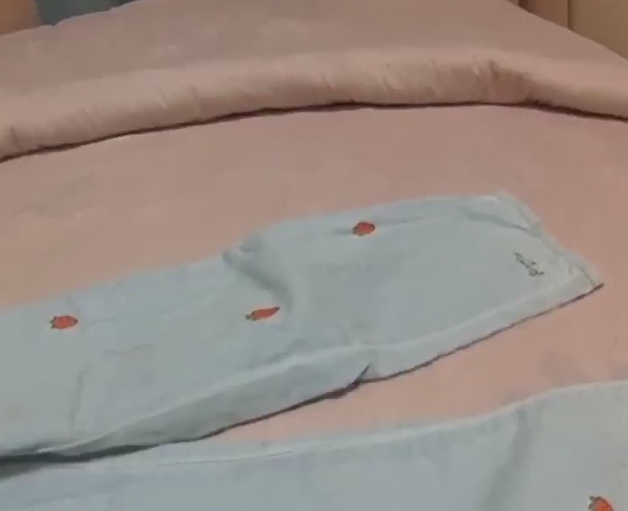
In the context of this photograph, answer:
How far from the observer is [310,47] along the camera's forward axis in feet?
2.292

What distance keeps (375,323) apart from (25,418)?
21.9cm

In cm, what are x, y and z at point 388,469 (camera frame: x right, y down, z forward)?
(4.0, 10.3, 25.0)

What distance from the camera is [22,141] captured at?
623 mm

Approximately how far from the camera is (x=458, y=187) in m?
0.502

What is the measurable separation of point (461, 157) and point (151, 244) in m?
0.335

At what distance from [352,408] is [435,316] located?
0.321ft

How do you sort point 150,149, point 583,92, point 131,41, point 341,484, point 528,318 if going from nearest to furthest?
1. point 341,484
2. point 528,318
3. point 150,149
4. point 583,92
5. point 131,41

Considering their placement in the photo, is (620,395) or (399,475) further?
(620,395)

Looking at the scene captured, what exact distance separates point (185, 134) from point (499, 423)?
49.9 centimetres

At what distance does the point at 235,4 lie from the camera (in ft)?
3.481

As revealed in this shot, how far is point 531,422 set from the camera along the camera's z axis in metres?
0.275

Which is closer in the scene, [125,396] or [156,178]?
[125,396]

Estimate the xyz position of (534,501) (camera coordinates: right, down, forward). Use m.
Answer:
(0.117, 0.114, 0.233)

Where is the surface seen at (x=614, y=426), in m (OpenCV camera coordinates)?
(0.184, 0.086, 0.270)

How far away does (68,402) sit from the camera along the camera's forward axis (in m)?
0.259

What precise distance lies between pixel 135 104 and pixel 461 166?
387 millimetres

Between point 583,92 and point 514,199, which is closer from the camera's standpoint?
point 514,199

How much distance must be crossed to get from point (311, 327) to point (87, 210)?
30.4 cm

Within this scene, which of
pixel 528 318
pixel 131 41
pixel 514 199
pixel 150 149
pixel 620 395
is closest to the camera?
pixel 620 395

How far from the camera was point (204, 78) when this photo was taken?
631 millimetres

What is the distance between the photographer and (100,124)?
62.6 centimetres

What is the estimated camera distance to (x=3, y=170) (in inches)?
24.21
